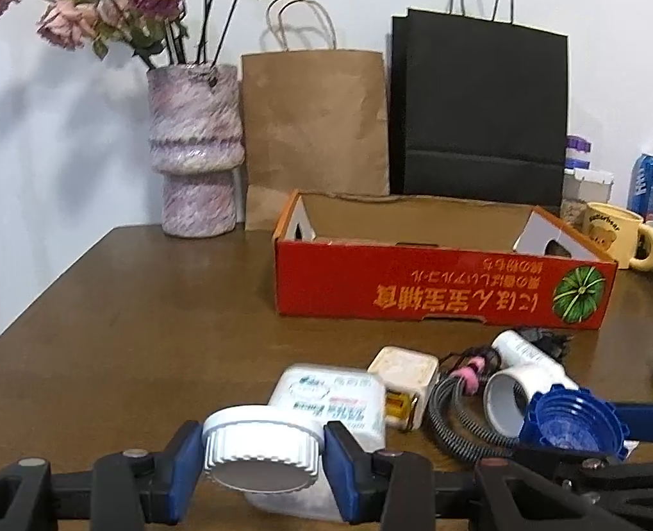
The spot at (405, 338) vs the spot at (590, 43), which is nearer the lens?
The spot at (405, 338) sits closer.

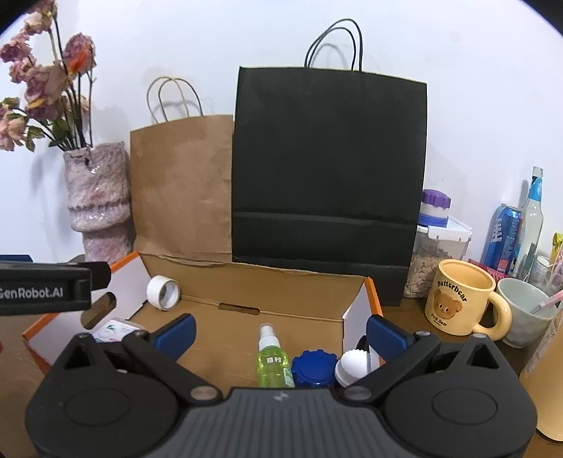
The spot at (107, 162) vs the spot at (451, 447), which is nearer the lens?
The spot at (451, 447) sits closer.

